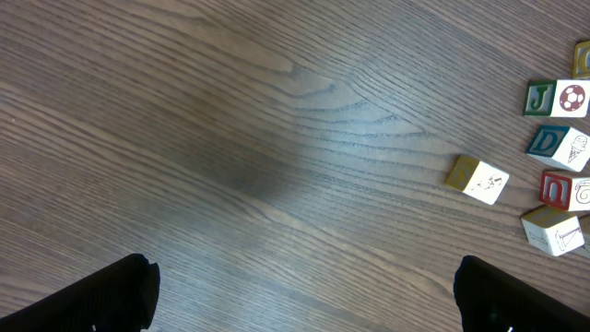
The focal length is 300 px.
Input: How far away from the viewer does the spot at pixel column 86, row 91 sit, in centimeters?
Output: 24.9 cm
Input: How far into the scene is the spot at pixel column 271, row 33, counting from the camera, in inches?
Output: 9.8 in
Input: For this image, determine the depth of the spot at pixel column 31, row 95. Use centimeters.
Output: 24.7 cm
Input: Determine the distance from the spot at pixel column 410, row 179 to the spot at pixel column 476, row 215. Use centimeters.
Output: 7.8 cm
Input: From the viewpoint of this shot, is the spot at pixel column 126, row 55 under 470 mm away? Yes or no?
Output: yes
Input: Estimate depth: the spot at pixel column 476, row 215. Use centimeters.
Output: 29.0 cm
